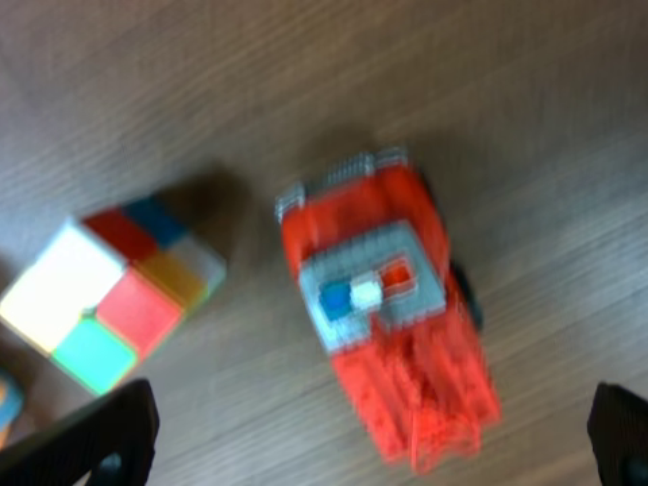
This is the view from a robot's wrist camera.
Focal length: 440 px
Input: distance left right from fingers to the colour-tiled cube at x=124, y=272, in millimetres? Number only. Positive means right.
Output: -86
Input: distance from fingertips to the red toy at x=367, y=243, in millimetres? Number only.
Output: 66
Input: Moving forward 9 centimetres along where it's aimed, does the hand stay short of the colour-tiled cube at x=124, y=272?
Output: no
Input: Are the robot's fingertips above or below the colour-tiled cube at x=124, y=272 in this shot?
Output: below
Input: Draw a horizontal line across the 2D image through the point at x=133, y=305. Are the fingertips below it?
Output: yes
